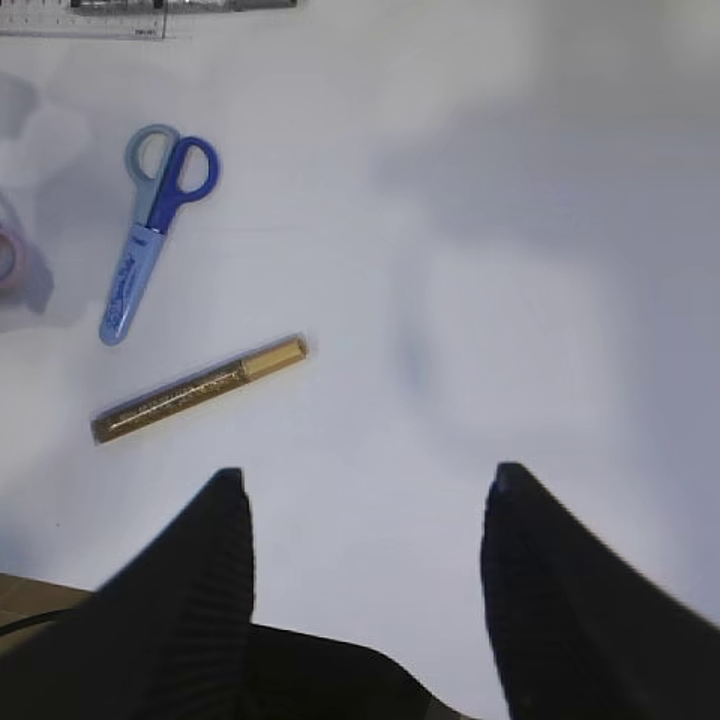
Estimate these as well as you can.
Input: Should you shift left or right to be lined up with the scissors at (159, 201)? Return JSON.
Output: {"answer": "left"}
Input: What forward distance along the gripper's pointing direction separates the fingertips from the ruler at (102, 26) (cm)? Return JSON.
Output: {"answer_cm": 35.0}
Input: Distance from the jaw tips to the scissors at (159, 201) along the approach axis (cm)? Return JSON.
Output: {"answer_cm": 29.9}
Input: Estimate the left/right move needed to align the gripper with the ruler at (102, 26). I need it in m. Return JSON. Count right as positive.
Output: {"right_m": -0.138}
